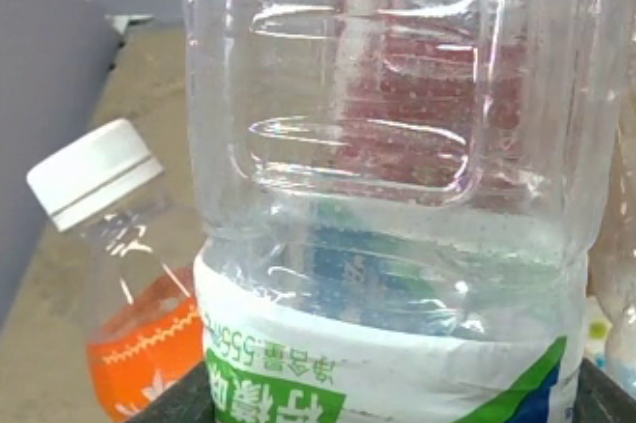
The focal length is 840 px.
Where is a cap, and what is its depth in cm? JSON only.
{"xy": [107, 165], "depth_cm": 21.0}
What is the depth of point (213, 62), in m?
0.117
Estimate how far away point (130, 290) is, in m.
0.215
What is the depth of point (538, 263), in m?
0.119
